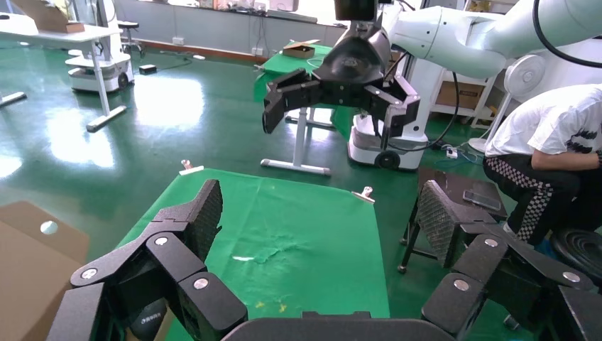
How far is point (100, 273) from where the picture was taken? Roughly is fine. Say it as you would aloud.
Nine centimetres
quick q: point (446, 325) under 3 centimetres from the cam?
No
Is point (178, 250) farther from the camera than point (267, 31), or is it the other way around?
Point (267, 31)
Is point (549, 290) more distant from the camera than 4 centimetres?
Yes
Camera distance of point (269, 33)? Roughly is fine. Say it as you would aloud.
Four hundred fifteen centimetres
Camera-to-point (558, 278) range? Roughly is fine. Say it as you would aloud.
Nine centimetres
Length of the straight line joining point (549, 290) and point (178, 250)? Roughly is fine. Say it as you would aloud.
Eleven centimetres
